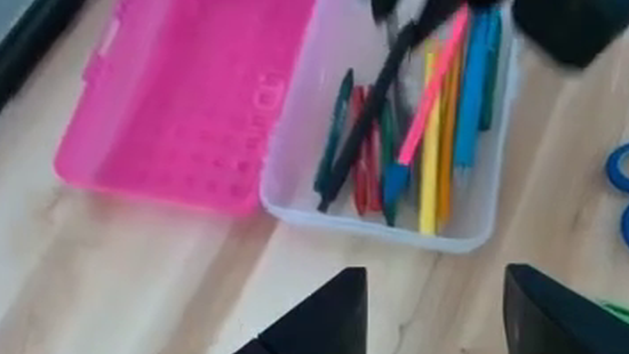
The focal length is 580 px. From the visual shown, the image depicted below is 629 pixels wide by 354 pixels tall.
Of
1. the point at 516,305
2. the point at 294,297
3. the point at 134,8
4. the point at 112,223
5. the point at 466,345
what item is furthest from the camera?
the point at 134,8

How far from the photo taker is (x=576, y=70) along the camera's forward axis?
8.49 inches

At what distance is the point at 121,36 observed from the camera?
16.30 inches

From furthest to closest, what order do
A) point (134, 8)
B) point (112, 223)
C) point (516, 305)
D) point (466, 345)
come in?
point (134, 8) > point (112, 223) > point (466, 345) > point (516, 305)

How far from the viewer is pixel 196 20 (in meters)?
0.433

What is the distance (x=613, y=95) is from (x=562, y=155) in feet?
0.186

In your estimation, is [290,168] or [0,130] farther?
[0,130]

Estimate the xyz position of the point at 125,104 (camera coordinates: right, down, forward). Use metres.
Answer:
(-0.126, -0.049, 0.409)

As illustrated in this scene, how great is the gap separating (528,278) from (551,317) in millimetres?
18

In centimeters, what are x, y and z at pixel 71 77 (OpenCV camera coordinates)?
(-17.2, -7.1, 44.0)

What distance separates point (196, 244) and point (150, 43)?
0.154 meters

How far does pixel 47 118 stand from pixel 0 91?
41 millimetres

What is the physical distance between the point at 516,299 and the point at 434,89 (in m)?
0.280

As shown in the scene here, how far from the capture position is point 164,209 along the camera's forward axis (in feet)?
1.253

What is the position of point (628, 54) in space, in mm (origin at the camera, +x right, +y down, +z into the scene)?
(209, -82, 361)

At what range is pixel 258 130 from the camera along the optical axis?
388 mm

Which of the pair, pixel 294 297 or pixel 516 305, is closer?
pixel 516 305

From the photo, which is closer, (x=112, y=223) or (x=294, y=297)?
(x=294, y=297)

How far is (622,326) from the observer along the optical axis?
0.238 ft

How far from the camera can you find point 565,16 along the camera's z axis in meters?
0.208

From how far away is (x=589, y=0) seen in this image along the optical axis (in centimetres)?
20.2

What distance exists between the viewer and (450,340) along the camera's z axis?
1.026ft

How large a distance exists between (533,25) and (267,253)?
20.7 cm
